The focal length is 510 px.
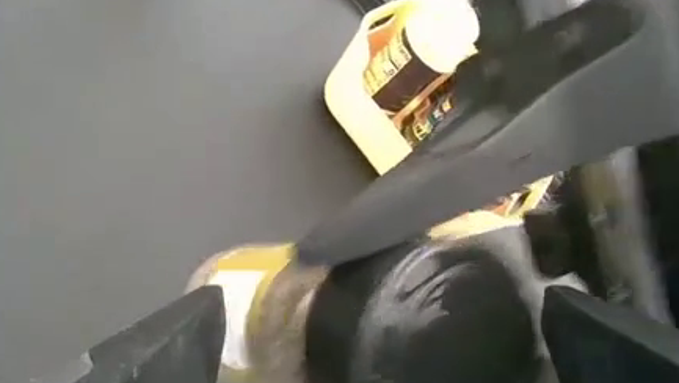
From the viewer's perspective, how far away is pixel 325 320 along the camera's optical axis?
91 millimetres

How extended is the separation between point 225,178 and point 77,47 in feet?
0.408

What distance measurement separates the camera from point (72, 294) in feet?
0.862

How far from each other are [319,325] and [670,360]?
0.181 feet

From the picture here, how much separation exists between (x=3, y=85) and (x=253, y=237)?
0.172 meters

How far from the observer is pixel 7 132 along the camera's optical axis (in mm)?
280

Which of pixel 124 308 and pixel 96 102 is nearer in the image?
pixel 124 308

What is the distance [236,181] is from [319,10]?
225 millimetres

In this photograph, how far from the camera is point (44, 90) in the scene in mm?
303

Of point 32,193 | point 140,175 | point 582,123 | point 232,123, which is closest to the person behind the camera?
point 582,123

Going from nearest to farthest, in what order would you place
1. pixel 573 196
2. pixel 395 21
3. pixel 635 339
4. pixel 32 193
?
1. pixel 635 339
2. pixel 573 196
3. pixel 32 193
4. pixel 395 21

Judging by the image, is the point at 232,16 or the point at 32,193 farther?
the point at 232,16

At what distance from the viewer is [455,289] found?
90mm

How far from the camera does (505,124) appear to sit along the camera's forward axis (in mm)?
98

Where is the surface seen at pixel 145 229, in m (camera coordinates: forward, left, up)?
(0.302, 0.117, -0.023)

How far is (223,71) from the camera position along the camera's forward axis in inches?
15.46

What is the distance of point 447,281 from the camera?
0.089 metres

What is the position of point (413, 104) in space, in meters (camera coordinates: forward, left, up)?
(0.411, -0.059, 0.069)

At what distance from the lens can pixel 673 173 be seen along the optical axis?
118mm

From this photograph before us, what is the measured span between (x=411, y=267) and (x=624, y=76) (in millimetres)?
55

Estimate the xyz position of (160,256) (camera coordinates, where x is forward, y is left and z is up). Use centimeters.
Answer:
(30.0, 10.7, -3.9)

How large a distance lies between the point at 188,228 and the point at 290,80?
0.557ft
